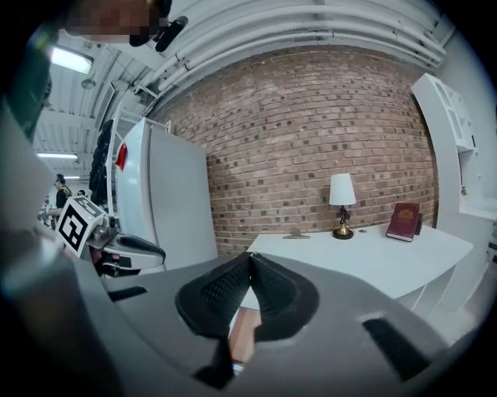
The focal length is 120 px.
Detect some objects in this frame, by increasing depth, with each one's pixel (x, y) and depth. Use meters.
1. white refrigerator: [162, 190]; 0.536 m
2. white table lamp: [342, 194]; 0.547 m

